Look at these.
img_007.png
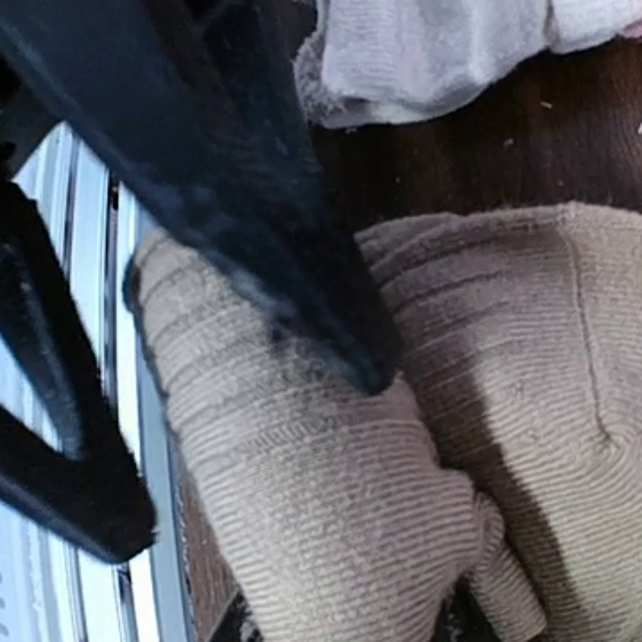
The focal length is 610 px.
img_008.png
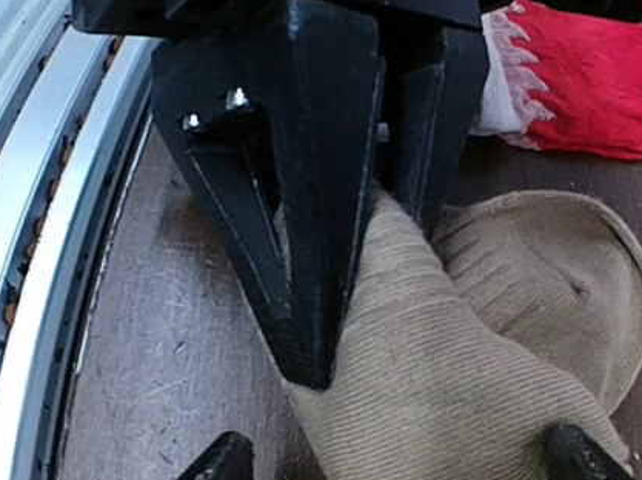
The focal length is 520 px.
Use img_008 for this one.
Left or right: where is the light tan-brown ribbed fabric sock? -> Right
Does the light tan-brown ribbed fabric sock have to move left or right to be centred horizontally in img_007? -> Left
